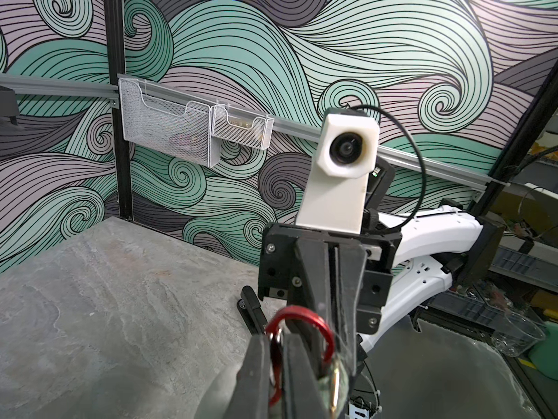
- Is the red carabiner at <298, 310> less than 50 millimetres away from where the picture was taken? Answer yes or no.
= No.
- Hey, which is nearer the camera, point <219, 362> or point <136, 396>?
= point <136, 396>
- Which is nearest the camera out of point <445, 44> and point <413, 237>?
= point <413, 237>
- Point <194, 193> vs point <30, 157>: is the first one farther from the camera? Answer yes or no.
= Yes.
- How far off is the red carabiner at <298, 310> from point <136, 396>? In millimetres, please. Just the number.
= 462
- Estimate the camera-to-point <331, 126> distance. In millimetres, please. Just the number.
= 139
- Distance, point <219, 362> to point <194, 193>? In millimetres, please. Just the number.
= 484
